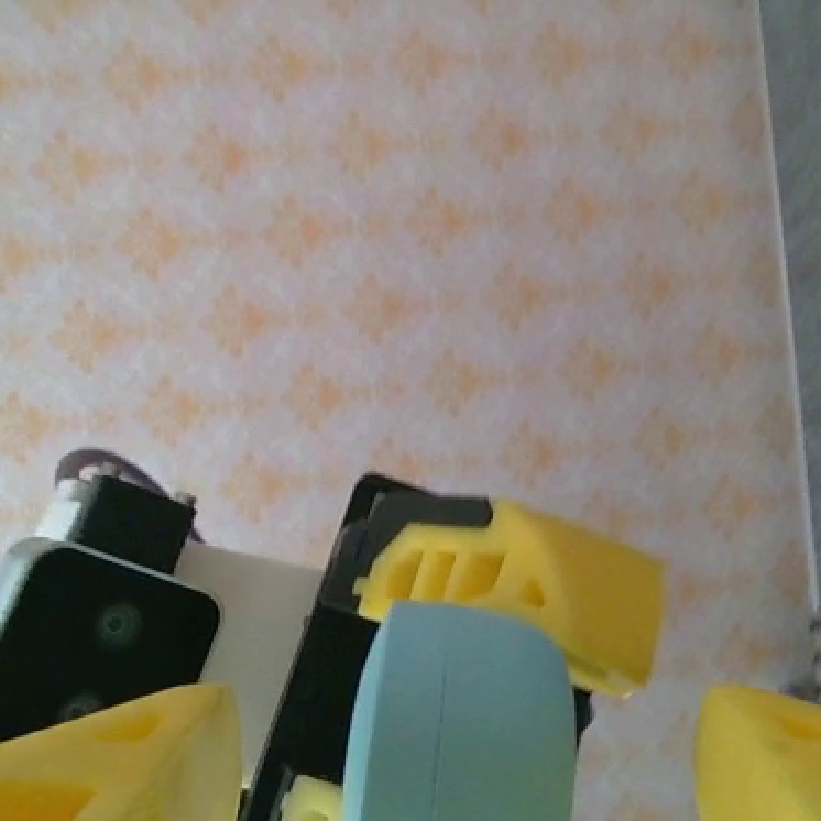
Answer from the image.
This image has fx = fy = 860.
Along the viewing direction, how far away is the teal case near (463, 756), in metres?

0.09

